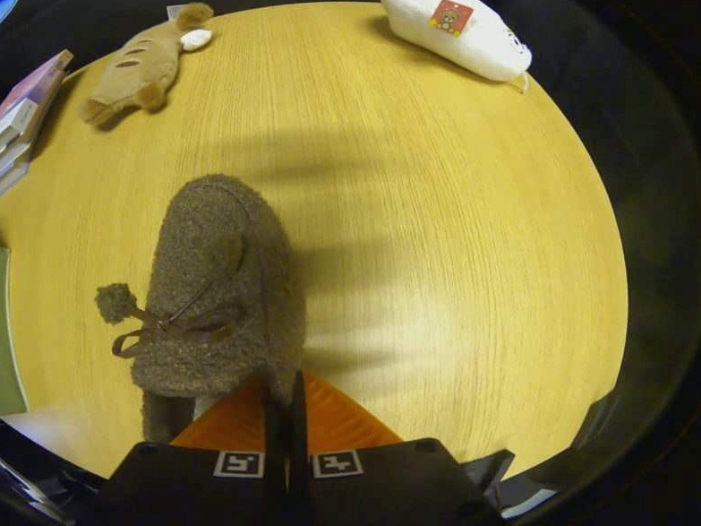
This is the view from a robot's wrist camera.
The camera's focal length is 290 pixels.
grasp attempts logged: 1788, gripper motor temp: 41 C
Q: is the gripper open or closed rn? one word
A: Closed
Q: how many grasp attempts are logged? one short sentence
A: 1788 grasp attempts are logged.
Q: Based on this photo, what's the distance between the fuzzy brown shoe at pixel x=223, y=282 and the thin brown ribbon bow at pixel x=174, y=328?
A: 3.7 cm
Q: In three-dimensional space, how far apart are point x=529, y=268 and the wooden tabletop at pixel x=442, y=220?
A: 8.3 cm
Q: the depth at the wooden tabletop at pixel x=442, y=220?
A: 20.2 cm
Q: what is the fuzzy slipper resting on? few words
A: the light wooden table
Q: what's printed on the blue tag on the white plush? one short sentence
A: The tag on the white plush is red, not blue, and it has a small bear on it.
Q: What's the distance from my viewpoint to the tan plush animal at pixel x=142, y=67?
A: 18.3 cm
